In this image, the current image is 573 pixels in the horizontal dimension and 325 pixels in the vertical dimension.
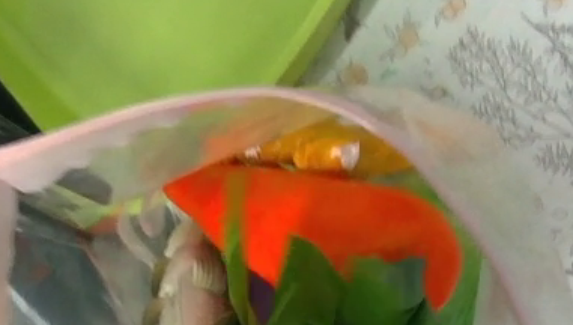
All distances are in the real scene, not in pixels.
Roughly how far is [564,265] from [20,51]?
44.4cm

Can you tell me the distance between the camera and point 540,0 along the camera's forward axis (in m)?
0.414

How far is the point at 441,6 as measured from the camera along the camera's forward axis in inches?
17.13

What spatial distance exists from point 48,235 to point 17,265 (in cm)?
1.1

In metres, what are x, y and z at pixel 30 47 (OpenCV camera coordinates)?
(-0.208, -0.092, 0.546)

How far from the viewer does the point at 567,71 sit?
40.3 cm

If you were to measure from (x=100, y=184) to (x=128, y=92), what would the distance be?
0.355 meters

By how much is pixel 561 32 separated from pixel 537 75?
29 millimetres

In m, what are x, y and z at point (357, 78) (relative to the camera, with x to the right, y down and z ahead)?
(0.048, -0.055, 0.448)

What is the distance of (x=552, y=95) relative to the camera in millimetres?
404

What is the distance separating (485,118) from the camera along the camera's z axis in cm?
41.6

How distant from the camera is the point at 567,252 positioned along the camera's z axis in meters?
0.389

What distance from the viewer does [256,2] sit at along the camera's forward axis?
47.9 cm

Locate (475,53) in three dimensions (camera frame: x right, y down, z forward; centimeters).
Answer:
(12.1, -6.8, 42.4)

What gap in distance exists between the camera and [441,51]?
0.431m

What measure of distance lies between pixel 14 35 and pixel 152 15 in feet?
0.427

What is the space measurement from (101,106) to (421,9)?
25.1cm

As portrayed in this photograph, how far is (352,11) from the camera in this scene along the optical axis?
455 millimetres
